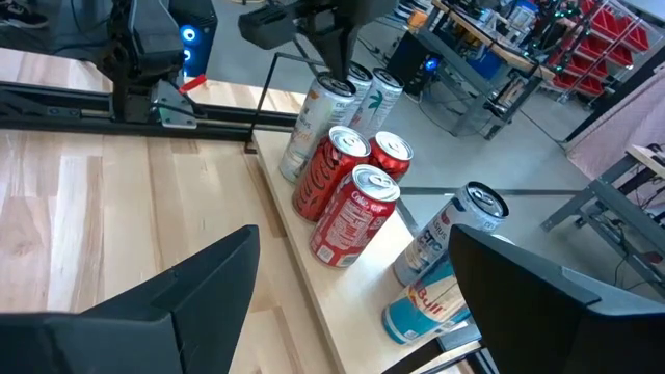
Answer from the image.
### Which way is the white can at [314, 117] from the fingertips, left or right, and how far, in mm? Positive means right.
-31

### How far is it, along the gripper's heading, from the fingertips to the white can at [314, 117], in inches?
13.0

